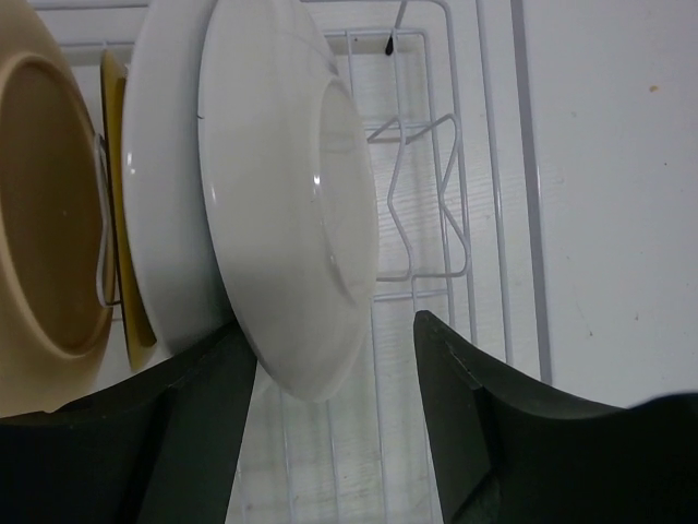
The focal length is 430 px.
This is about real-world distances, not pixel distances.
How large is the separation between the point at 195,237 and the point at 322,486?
237 mm

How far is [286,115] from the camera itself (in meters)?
0.130

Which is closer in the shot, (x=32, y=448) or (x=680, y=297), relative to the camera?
(x=32, y=448)

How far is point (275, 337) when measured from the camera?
0.438 feet

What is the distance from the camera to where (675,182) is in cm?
31.4

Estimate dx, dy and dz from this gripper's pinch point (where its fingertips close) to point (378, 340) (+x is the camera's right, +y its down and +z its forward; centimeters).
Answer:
(2.4, 3.2, 14.6)

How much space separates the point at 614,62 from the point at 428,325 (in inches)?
11.78

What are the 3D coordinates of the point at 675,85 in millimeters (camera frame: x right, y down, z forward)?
(239, -132, 313)

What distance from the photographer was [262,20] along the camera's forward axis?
13.0 centimetres

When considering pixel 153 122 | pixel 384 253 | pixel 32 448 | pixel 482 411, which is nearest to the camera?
pixel 32 448

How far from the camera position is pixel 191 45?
0.398 ft

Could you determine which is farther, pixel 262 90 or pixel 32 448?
pixel 262 90

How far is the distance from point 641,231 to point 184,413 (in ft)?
1.110

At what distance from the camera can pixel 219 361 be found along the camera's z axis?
10.6cm

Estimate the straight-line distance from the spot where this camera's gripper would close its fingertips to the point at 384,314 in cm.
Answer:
15.0

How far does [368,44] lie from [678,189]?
250 millimetres

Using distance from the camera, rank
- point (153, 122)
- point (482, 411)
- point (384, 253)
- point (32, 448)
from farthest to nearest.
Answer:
point (384, 253)
point (153, 122)
point (482, 411)
point (32, 448)

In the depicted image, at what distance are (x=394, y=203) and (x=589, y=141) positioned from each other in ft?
0.493

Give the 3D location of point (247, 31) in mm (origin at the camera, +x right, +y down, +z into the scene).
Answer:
(-30, -68, 125)

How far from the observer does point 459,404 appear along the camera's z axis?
8.6 centimetres

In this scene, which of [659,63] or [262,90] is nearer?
[262,90]

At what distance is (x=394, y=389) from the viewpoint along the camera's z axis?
0.297m

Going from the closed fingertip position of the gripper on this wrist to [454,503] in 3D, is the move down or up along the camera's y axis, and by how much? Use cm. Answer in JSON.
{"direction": "down", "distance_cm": 3.2}

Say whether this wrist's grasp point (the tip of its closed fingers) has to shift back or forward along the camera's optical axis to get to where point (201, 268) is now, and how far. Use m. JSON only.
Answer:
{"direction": "back", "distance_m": 0.028}

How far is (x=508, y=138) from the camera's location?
303mm

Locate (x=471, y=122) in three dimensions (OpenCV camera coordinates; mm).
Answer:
(84, -99, 300)
